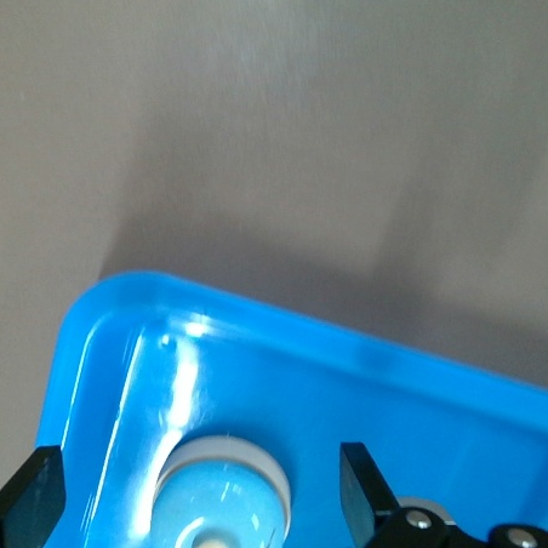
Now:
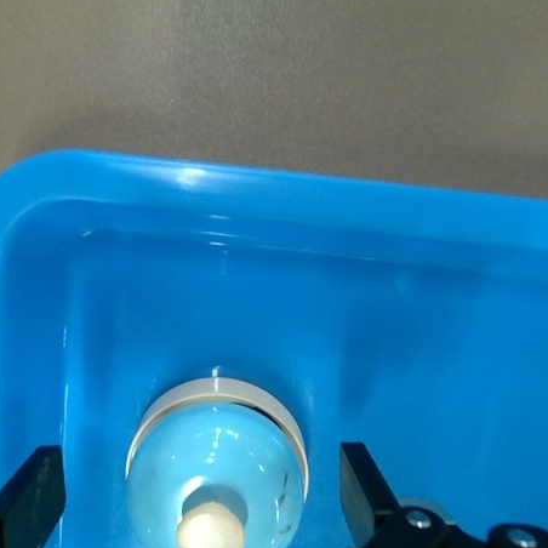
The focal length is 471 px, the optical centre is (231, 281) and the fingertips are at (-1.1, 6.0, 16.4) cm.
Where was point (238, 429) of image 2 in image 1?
[240, 486]
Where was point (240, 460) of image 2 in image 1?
[239, 511]
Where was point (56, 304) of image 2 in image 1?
[119, 368]
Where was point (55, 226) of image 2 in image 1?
[131, 318]
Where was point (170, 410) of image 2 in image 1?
[192, 460]
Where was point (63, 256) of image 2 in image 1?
[131, 340]
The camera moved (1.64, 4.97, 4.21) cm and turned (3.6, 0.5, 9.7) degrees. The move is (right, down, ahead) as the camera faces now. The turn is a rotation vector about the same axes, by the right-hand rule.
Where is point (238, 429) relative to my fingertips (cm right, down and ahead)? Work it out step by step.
Match in image 1: (240, 486)
Lens distortion: small
Corrected for the turn = (240, 486) rotated by (-3.6, -0.5, -9.7) degrees = (274, 518)
Disparity in y = 518 - 429 = 89 px
Pixels from centre = 518 - 281 = 237 px
Depth = (focal length · move down - pixels from centre · move ahead) / disparity = (471 · 4.97 - 237 · 4.21) / 89 = (2340.87 - 997.77) / 89 = 1343.1 / 89 = 15.1 cm
Right of the camera = (x - centre x) · depth / focal length = (238 - 231) · 15.1 / 471 = 0.2 cm
Down from the camera = (y - centre y) · depth / focal length = (429 - 281) · 15.1 / 471 = 4.7 cm
Offset = (right, down, depth) - fingertips = (0.2, 4.7, 15.1) - (-1.1, 6.0, 16.4) = (1.3, -1.3, -1.3) cm
Would the fingertips close on that exact spot? maybe
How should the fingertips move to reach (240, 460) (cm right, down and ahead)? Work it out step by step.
Match in image 1: (239, 511)
Lens distortion: small
Corrected for the turn = (239, 511) rotated by (-3.6, -0.5, -9.7) degrees = (278, 544)
Disparity in y = 544 - 460 = 84 px
Pixels from centre = 544 - 281 = 263 px
Depth = (focal length · move down - pixels from centre · move ahead) / disparity = (471 · 4.97 - 263 · 4.21) / 84 = (2340.87 - 1107.23) / 84 = 1233.64 / 84 = 14.7 cm
Right of the camera = (x - centre x) · depth / focal length = (240 - 231) · 14.7 / 471 = 0.3 cm
Down from the camera = (y - centre y) · depth / focal length = (460 - 281) · 14.7 / 471 = 5.6 cm
Offset = (right, down, depth) - fingertips = (0.3, 5.6, 14.7) - (-1.1, 6.0, 16.4) = (1.4, -0.4, -1.7) cm
Would the fingertips close on that exact spot? yes
